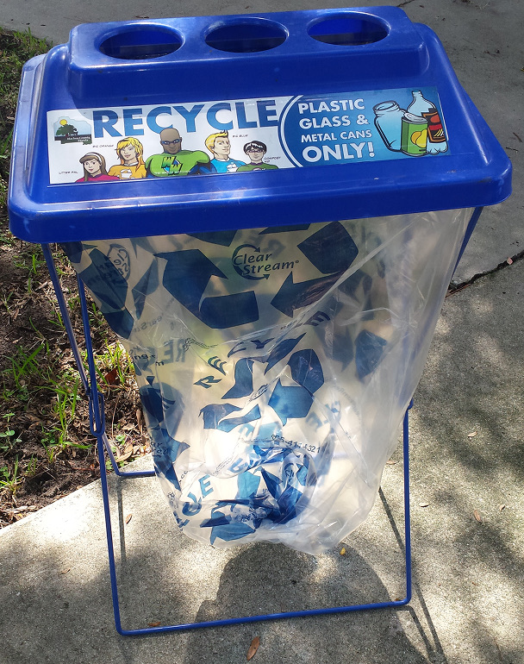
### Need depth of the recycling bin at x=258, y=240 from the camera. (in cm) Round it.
134cm.

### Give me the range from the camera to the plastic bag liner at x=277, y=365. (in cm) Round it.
149cm.

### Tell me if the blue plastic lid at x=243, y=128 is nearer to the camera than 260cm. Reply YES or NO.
YES.

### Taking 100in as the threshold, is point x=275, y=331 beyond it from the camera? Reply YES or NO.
NO.

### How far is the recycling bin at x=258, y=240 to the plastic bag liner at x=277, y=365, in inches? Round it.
9in.

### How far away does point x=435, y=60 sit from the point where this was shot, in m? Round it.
1.34m.

